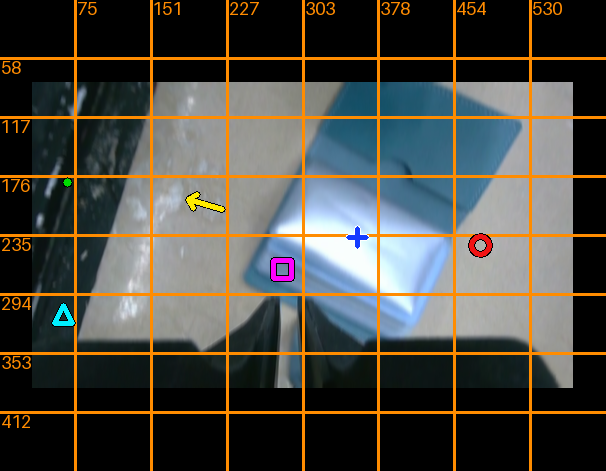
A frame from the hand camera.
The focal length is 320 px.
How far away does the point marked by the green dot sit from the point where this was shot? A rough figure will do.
19cm
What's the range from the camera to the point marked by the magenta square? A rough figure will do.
18cm
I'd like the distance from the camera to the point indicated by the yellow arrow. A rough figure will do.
19cm
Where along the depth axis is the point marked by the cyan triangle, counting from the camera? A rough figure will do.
19cm
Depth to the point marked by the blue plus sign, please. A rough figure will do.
18cm
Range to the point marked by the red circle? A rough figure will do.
21cm
